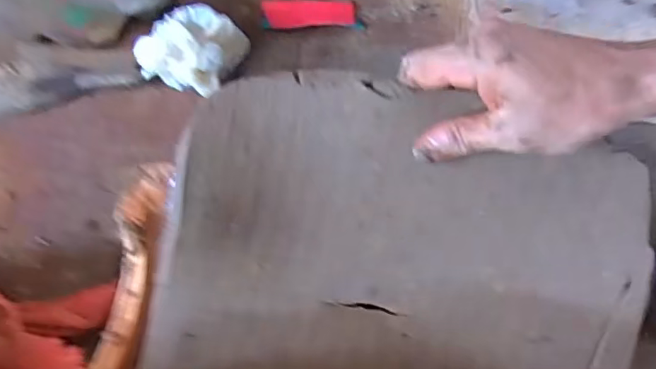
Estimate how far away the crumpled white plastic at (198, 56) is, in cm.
57.9
